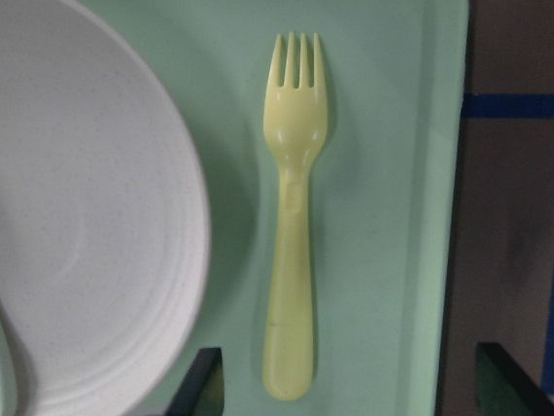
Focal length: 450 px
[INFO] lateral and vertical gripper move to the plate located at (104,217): left by 4.1 inches / up by 1.8 inches
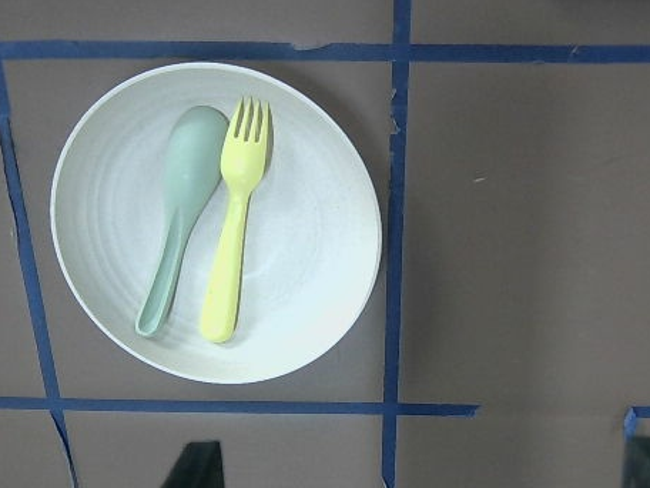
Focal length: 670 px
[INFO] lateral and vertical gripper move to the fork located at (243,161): left by 3.7 inches / up by 2.6 inches
